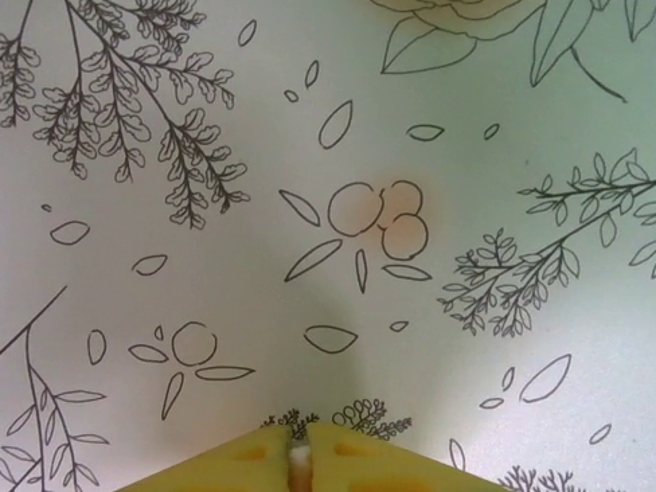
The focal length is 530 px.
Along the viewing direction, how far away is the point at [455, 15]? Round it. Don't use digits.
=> Three inches
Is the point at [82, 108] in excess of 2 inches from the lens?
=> Yep
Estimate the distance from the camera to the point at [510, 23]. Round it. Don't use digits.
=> Three inches
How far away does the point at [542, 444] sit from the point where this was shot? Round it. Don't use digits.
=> Four inches
